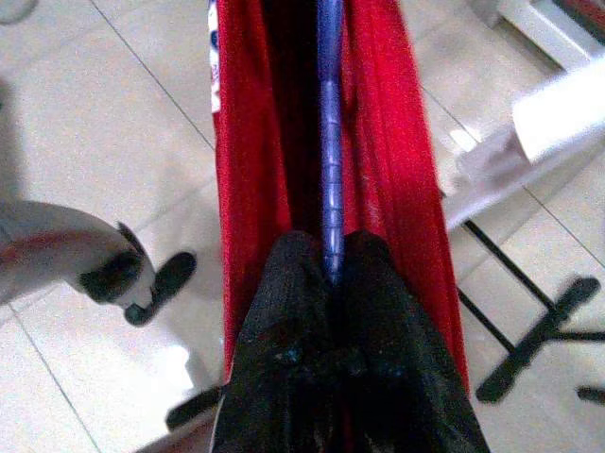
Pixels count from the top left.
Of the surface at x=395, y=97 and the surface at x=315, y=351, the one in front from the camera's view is the surface at x=315, y=351.
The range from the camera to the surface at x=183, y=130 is 87.7 centimeters.
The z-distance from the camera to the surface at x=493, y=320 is 80.5 centimeters.
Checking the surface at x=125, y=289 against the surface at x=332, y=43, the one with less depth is the surface at x=332, y=43.
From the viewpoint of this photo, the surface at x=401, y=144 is 10.6 centimeters away.
